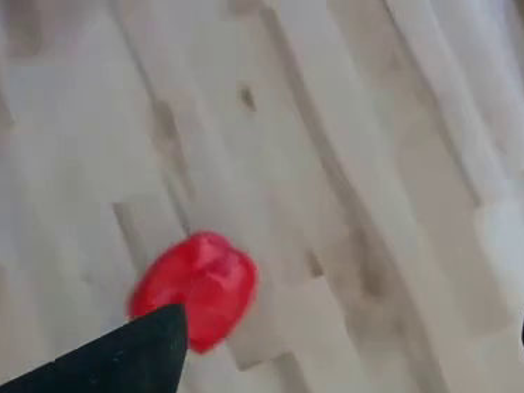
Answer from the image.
Prompt: Is the red pepper located on the left relative to the gripper in this image?
a: No
b: Yes
Response: b

Prompt: Determine the axial distance between the fingertips and the red pepper.
a: 0.10 m
b: 0.29 m
c: 0.17 m
Response: c

